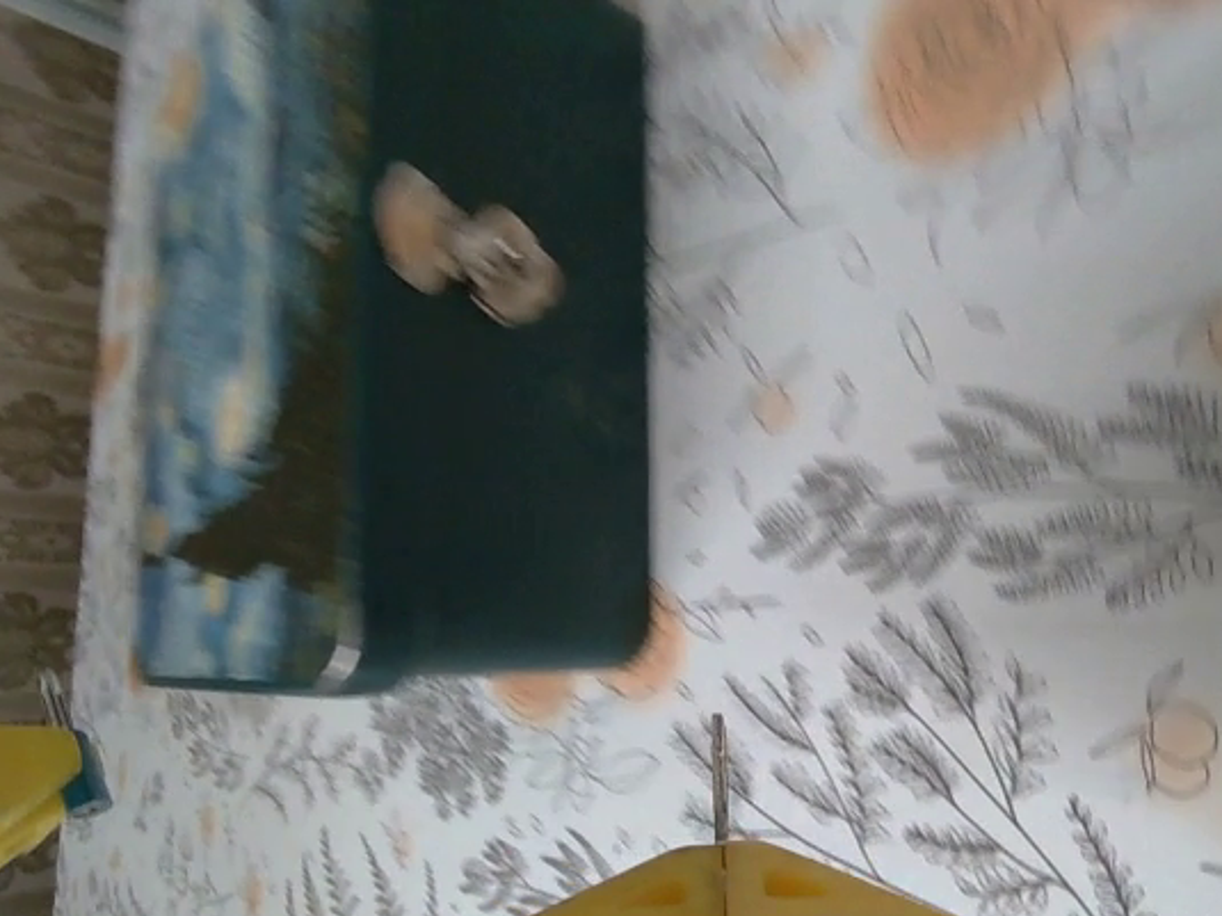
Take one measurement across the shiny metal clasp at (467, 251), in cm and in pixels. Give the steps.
Real size ≈ 4.1 cm
Opposite edges: (372, 208), (559, 293)
Size in the image = sqrt((559 - 372)^2 + (293 - 208)^2) = 205 px
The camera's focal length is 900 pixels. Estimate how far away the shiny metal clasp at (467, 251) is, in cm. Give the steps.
Distance from the camera = focal length * real size / size in the image = 900 * 4.1 / 205 = 18.0 cm
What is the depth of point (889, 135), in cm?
17.4
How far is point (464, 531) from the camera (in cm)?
17.2
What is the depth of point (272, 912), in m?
0.34
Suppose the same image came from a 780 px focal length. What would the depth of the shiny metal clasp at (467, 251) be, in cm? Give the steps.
Distance from the camera = focal length * real size / size in the image = 780 * 4.1 / 205 = 15.6 cm
